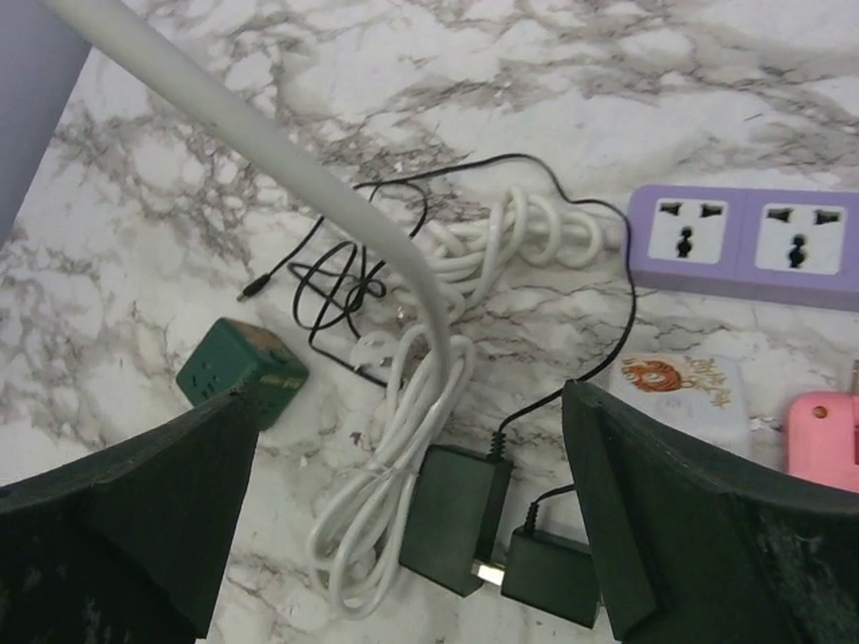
Prompt: The purple power strip seen at (734, 242) sits on which side of the fingers, left or right?
(a) left (b) right
Response: b

Prompt: distance from fingertips to the pink plug seen at (822, 419)?
(a) 14.1 inches (b) 24.1 inches (c) 8.3 inches (d) 41.0 inches
Response: c

Prompt: how far ahead of the gripper tips is the purple power strip seen at (734, 242) along its axis
(a) 2.2 inches (b) 4.6 inches
Response: b

